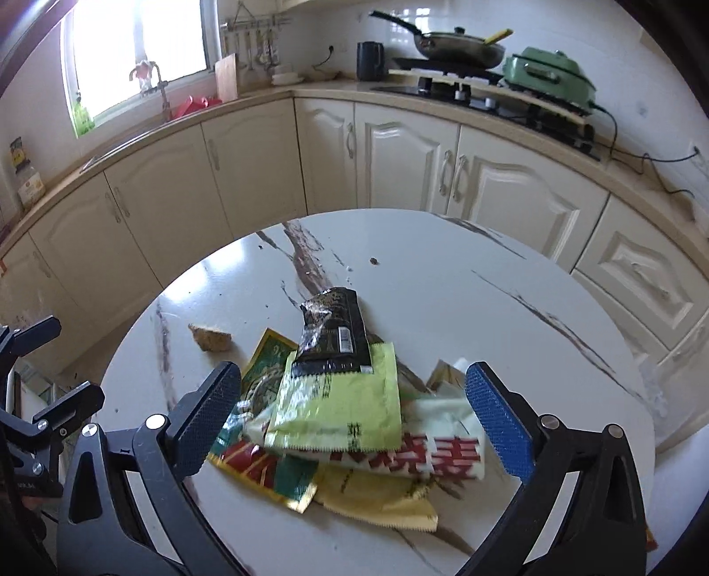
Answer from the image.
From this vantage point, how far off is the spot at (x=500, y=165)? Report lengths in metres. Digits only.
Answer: 0.557
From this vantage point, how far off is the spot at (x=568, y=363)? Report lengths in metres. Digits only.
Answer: 0.191
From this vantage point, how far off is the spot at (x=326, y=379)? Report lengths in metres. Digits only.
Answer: 0.166
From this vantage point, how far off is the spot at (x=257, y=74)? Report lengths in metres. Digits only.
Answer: 1.227
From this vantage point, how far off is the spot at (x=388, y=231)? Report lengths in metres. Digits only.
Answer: 0.324
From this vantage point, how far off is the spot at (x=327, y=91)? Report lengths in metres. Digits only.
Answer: 0.834
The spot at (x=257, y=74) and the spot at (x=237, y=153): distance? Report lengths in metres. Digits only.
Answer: 0.755
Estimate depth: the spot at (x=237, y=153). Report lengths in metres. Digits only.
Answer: 1.006
